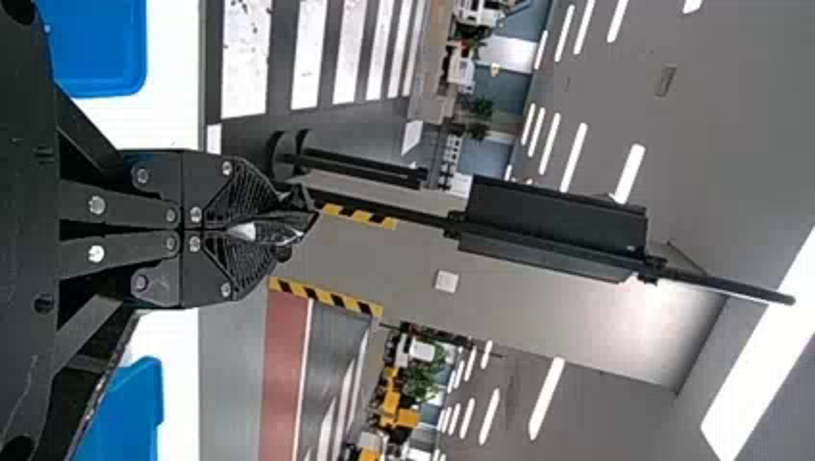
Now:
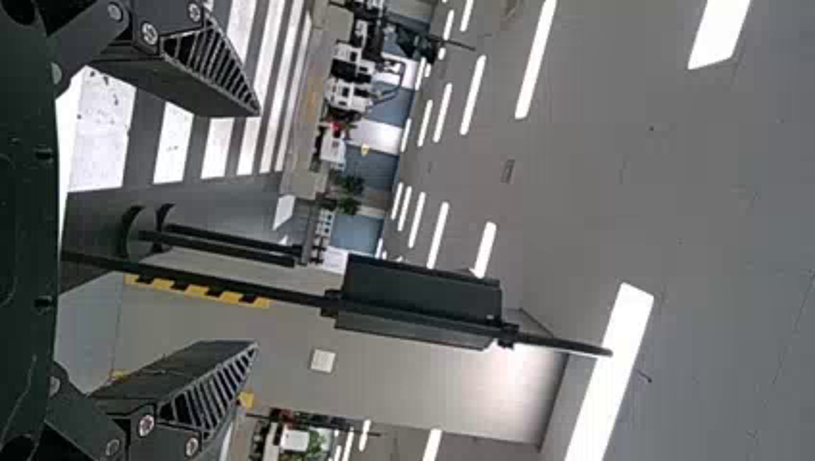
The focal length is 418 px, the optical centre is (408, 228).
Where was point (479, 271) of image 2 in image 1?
[620, 198]
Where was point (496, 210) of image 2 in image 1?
[646, 130]
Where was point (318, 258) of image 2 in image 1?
[445, 184]
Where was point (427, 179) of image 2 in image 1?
[564, 98]
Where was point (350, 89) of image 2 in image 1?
[480, 1]
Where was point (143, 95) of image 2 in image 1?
[277, 21]
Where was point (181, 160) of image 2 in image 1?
[315, 85]
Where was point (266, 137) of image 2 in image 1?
[393, 60]
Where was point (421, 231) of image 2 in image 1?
[554, 156]
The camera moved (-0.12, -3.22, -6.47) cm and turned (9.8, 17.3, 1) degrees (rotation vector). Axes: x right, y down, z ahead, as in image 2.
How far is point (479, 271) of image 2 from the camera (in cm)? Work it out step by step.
In image 1: (620, 198)
Lens distortion: small
Without the rotation = (620, 198) rotated by (-9.8, -17.3, -1) degrees = (479, 267)
Parallax in y = 267 - 271 = -4 px, too small to triangulate
Depth ≈ 443.9 cm
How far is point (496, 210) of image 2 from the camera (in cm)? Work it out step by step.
In image 1: (646, 130)
Lens distortion: small
Without the rotation = (646, 130) rotated by (-9.8, -17.3, -1) degrees = (495, 208)
Parallax in y = 208 - 210 = -2 px, too small to triangulate
Depth ≈ 432.3 cm
